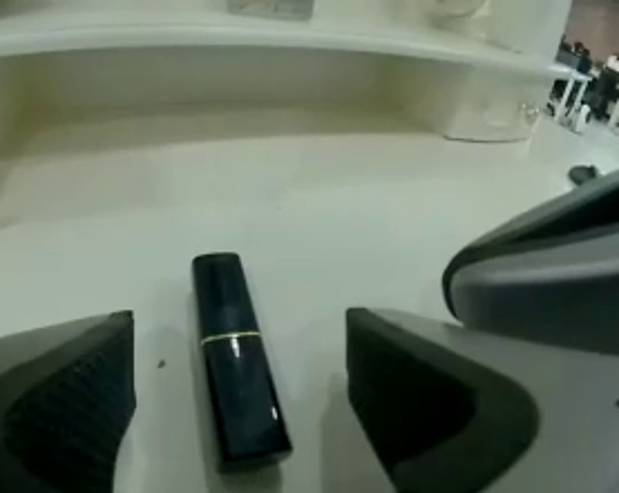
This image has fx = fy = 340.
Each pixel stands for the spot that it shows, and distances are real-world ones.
Straight-line distance, the spot at x=492, y=27 to the spot at x=242, y=92: 29 centimetres.
The flat-lying lipstick near x=233, y=362 has a depth from the camera of 11 centimetres.
Seen from the camera, the spot at x=124, y=130 lies at a depth of 22 centimetres.
The camera's distance to the spot at x=86, y=157 comes out to 19 centimetres.
The direct distance between the spot at x=124, y=130 and the flat-lying lipstick near x=233, y=362 works out to 20 centimetres.
